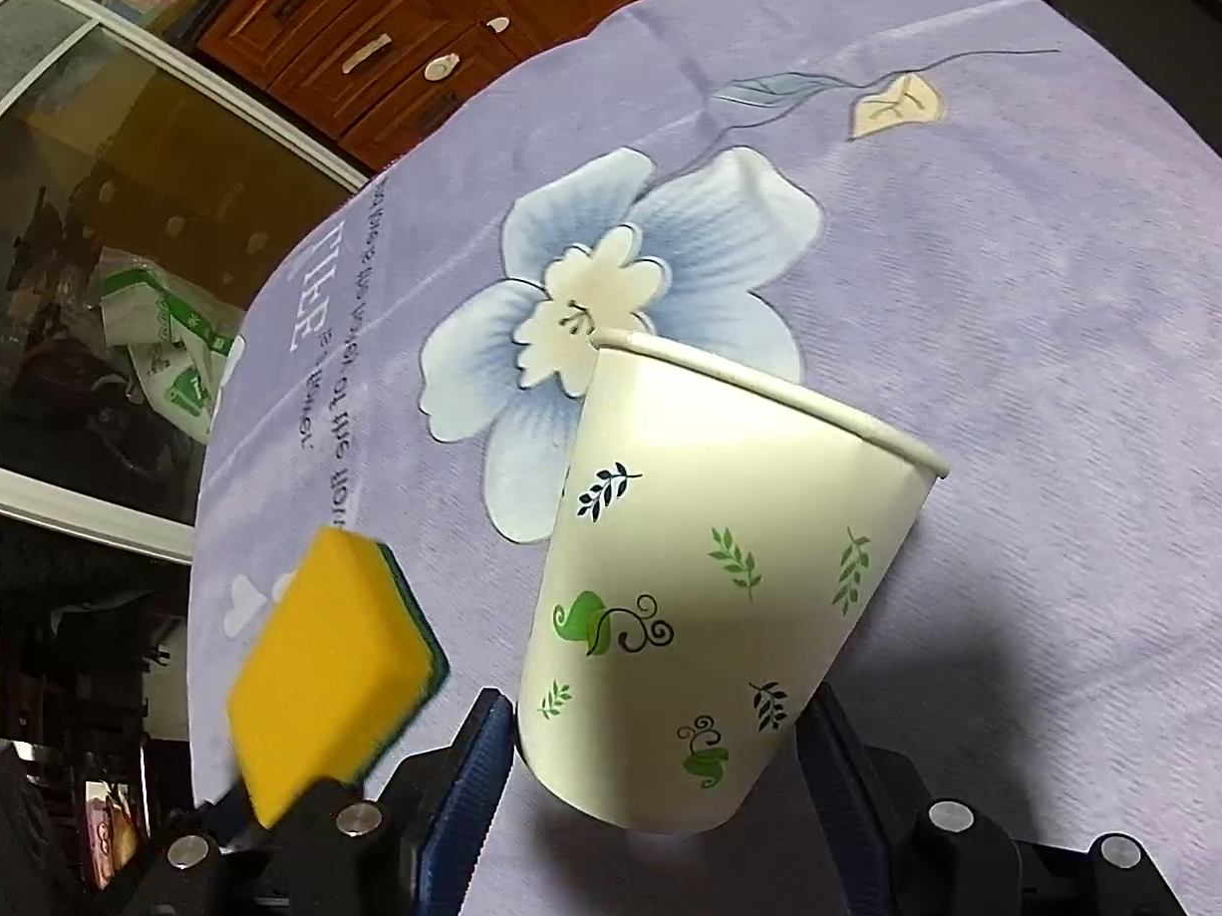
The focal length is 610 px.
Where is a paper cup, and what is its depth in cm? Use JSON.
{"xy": [734, 518], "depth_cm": 7.9}
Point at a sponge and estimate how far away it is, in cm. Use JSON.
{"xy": [346, 662], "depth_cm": 18.5}
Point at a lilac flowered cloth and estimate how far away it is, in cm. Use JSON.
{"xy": [950, 216], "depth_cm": 14.7}
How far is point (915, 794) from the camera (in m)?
0.079
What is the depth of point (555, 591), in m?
0.098
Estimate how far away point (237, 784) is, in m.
0.207
